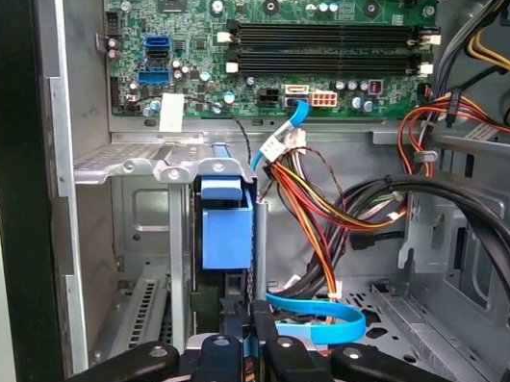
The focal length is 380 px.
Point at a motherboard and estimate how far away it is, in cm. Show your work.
Pixel: (250, 25)
Edge pixels: (106, 25), (434, 25)
Apparent size = 434 − 106 = 328 px
True size ≈ 24.4 cm
Depth = focal length × true size ÷ apparent size = 380 × 24.4 ÷ 328 = 28.3 cm
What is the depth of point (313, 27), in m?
0.278
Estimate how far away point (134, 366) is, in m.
0.098
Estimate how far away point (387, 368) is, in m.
0.099
